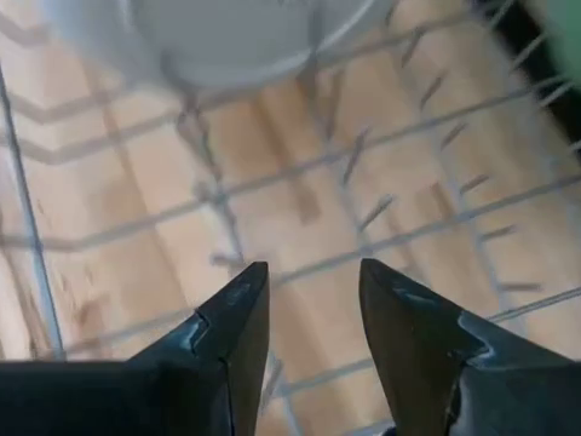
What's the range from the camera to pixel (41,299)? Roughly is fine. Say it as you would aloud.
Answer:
thirty-two centimetres
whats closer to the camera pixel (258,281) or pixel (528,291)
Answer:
pixel (258,281)
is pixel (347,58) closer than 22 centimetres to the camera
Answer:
no
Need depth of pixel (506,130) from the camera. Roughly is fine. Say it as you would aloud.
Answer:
thirty centimetres
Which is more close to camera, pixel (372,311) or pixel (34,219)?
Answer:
pixel (372,311)
